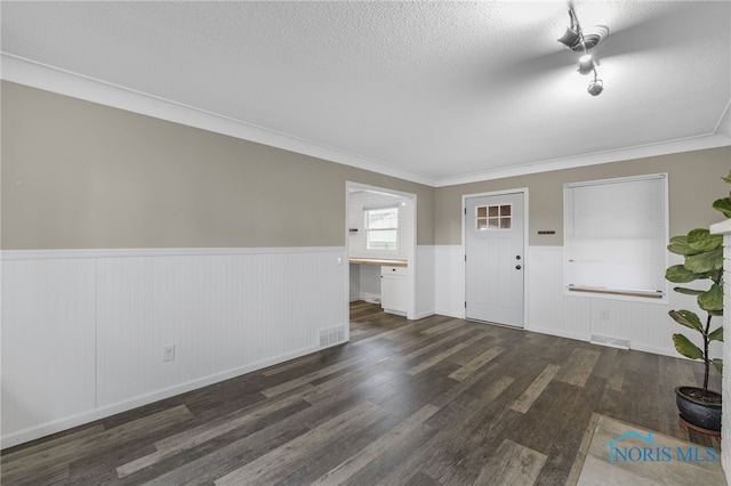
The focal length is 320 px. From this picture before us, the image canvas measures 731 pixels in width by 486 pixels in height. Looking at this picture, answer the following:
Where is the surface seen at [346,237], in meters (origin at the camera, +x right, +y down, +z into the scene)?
(-0.25, -0.07, 4.29)

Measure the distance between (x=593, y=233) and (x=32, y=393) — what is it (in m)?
5.88

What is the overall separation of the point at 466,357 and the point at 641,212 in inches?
113

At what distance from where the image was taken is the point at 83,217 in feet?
7.80

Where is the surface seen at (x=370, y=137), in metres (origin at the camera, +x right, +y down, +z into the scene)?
(0.06, -1.19, 3.64)

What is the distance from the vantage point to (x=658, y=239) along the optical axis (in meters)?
3.91

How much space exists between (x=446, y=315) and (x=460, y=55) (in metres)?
4.55

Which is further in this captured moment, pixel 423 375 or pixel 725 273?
pixel 423 375

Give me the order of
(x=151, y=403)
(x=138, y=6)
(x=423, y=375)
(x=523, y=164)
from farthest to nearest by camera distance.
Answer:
(x=523, y=164), (x=423, y=375), (x=151, y=403), (x=138, y=6)

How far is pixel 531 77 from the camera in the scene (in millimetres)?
2311

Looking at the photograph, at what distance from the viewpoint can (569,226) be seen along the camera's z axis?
4520mm

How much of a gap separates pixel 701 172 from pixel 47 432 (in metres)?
6.47

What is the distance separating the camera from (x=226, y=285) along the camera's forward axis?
3131mm

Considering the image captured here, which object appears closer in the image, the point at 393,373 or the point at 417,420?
the point at 417,420

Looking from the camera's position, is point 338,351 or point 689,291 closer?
point 689,291

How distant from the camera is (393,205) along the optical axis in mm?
6645

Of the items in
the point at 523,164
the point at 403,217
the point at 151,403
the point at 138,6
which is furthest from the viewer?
the point at 403,217

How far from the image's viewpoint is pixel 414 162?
475 cm

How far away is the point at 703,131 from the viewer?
3.41m

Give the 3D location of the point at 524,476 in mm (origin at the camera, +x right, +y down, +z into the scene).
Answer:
(916, 1343, 1852)

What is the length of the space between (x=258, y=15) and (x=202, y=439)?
264cm

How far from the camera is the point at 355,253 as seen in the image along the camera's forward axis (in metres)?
7.40

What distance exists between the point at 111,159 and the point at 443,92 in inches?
104
